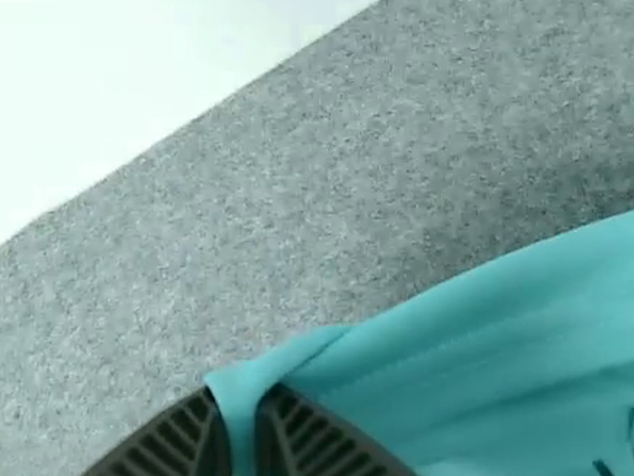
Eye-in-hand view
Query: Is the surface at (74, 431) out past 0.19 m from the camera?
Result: yep
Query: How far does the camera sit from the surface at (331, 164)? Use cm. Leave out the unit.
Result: 41
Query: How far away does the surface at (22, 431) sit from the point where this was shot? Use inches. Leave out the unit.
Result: 16
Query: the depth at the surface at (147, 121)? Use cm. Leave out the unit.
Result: 45
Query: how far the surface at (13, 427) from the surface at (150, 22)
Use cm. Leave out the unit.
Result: 26
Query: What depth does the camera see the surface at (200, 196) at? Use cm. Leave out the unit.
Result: 43
